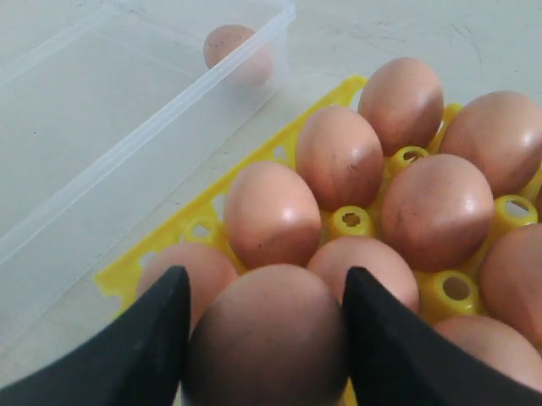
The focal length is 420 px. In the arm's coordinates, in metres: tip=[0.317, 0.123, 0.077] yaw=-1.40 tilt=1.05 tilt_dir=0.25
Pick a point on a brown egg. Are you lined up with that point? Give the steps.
Brown egg: pixel (266, 337)
Going straight down, the gripper lands at: (267, 297)
Gap right in the image ≈ 0.002 m
Gap up in the image ≈ -0.019 m
Image right, in the arm's axes = (cos(yaw), sin(yaw)) = (cos(-1.40), sin(-1.40)) = (0.170, -0.985)
Image up, in the arm's axes = (-sin(yaw), cos(yaw)) = (0.985, 0.170)
Move = gap right × image right + gap up × image up = 0.002 × (0.170, -0.985) + (-0.019) × (0.985, 0.170) = (-0.018, -0.005) m
Target = tip + move = (0.317, 0.123) + (-0.018, -0.005) = (0.299, 0.118) m
Distance to move = √((-0.018)² + (-0.005)²) = 0.019 m
Lined up (within 0.02 m)? 0.019 < 0.02, so yes
